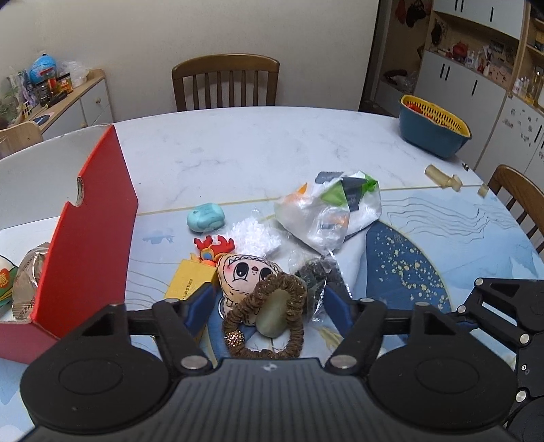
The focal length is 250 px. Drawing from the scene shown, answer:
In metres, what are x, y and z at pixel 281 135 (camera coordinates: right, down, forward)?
(0.021, -0.157, 0.419)

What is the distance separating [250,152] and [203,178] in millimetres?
92

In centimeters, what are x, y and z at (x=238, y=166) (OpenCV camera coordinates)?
(-4.2, -8.3, 34.8)

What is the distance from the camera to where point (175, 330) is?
0.075m

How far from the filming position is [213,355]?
6.94 inches

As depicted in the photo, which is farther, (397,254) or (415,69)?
(415,69)

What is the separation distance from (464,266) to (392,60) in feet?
10.256

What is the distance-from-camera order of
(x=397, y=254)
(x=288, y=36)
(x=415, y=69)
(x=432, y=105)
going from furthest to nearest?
(x=415, y=69) → (x=288, y=36) → (x=432, y=105) → (x=397, y=254)

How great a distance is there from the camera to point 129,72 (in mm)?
845

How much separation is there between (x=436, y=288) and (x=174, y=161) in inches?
15.04

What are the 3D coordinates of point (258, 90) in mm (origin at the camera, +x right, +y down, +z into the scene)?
(-45, -619, 1042)

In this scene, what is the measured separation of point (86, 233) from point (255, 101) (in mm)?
1079

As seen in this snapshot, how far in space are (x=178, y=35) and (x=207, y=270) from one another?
1086 millimetres

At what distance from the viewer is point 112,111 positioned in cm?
95.1

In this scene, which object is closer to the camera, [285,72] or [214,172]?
[214,172]

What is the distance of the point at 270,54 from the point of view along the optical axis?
0.966m

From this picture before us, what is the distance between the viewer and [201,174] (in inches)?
13.03

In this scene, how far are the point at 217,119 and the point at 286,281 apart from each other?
392 mm

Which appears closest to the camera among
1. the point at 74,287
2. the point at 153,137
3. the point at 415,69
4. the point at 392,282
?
the point at 74,287

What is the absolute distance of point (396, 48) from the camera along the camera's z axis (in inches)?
84.70

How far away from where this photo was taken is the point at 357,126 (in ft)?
1.570

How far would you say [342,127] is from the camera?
468 mm

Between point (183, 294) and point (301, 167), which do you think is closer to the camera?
point (183, 294)
